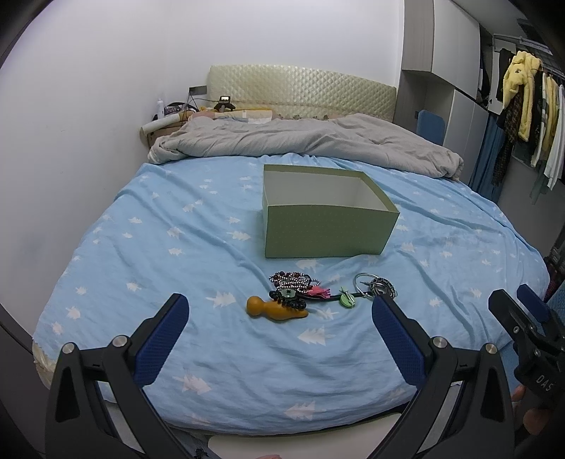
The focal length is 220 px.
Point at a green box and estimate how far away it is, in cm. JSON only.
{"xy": [318, 212], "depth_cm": 33.6}
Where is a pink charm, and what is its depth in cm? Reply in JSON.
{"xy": [316, 290], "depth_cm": 31.4}
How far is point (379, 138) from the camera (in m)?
1.092
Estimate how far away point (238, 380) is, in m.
0.208
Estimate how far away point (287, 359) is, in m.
0.234
